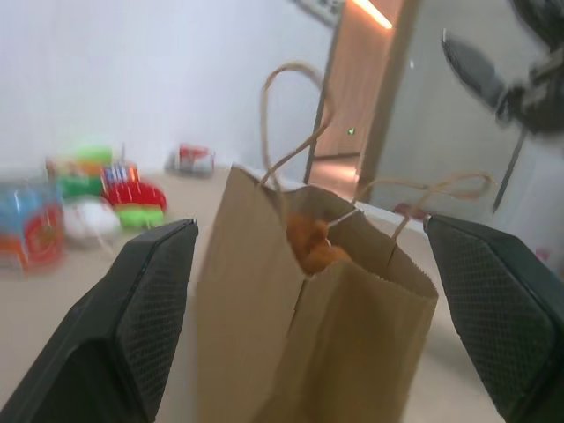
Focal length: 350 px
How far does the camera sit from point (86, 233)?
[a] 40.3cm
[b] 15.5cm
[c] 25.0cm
a
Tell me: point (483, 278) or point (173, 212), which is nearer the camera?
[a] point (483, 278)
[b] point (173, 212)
a
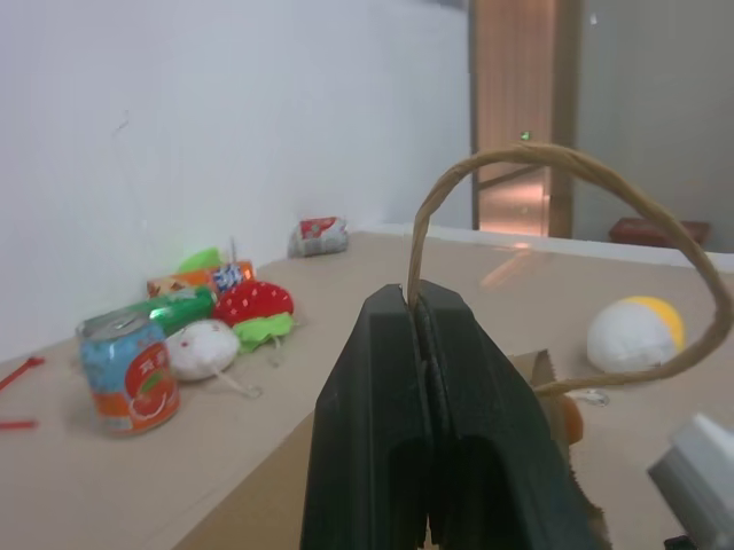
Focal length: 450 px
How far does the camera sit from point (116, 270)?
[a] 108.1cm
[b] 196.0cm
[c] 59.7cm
c
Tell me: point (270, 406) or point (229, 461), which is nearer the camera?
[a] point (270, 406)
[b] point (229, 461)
b
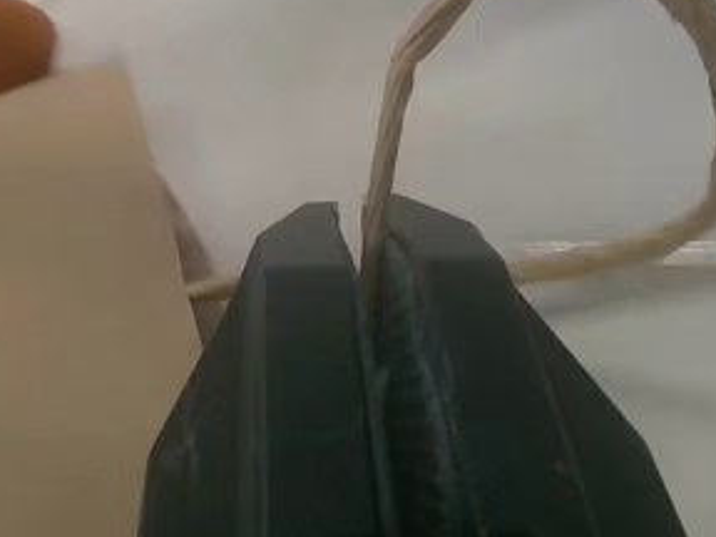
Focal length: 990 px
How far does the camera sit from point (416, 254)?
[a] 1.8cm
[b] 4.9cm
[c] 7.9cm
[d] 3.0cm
c
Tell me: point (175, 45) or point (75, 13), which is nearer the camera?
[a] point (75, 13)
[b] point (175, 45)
b
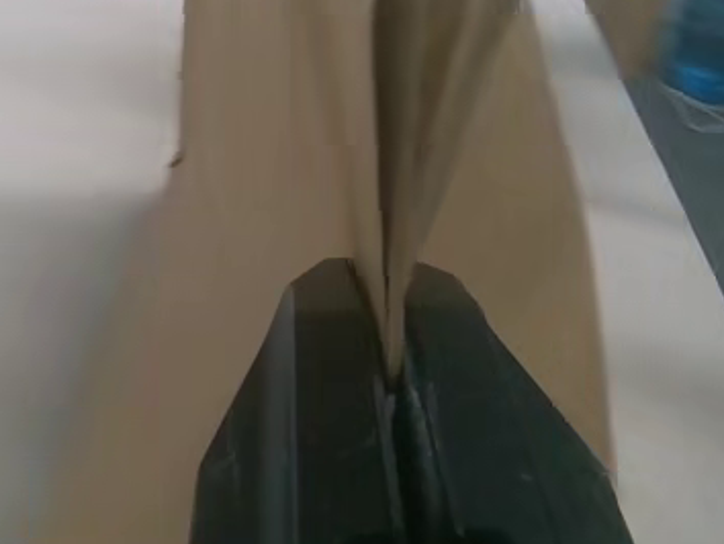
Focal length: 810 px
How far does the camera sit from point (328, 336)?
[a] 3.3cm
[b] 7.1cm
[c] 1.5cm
b
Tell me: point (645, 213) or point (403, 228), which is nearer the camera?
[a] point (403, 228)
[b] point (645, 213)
a
